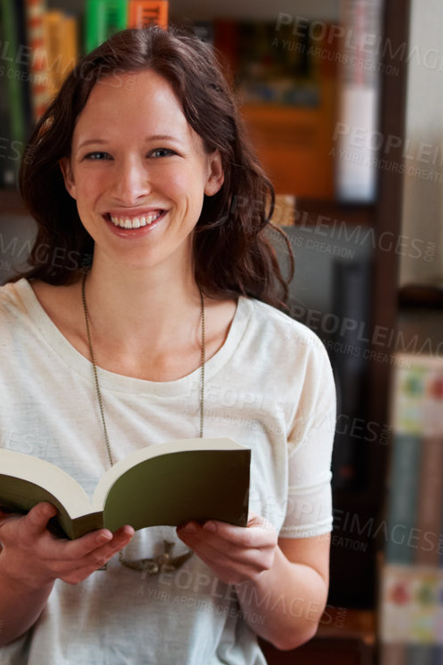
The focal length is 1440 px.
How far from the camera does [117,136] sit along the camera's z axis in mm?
1459

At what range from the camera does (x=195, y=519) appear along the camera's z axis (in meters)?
1.31

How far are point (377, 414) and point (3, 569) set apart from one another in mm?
879

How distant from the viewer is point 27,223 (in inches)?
88.6

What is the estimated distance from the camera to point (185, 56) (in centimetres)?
151

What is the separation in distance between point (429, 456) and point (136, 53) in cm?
79

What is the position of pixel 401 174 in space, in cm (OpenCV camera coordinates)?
(25, -22, 206)

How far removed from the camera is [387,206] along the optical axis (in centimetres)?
207

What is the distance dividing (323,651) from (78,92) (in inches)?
35.9

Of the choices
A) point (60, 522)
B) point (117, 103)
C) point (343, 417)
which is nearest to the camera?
point (60, 522)

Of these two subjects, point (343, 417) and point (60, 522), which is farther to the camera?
point (343, 417)

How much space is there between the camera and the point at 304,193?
2.13 metres

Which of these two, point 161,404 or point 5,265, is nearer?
point 161,404

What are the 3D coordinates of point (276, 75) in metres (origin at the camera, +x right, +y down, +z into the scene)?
(0.08, -0.38, 2.17)

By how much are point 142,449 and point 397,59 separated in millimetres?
946

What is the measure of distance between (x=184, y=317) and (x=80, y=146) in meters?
0.23

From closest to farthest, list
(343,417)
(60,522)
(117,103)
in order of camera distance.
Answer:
(60,522), (117,103), (343,417)

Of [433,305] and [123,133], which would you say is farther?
[433,305]

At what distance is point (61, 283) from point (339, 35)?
0.77 meters

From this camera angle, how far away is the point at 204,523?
52.3 inches

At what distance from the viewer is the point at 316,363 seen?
1.57 meters

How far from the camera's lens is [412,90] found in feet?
7.32

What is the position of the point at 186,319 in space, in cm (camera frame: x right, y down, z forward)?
(-4, -1, 158)
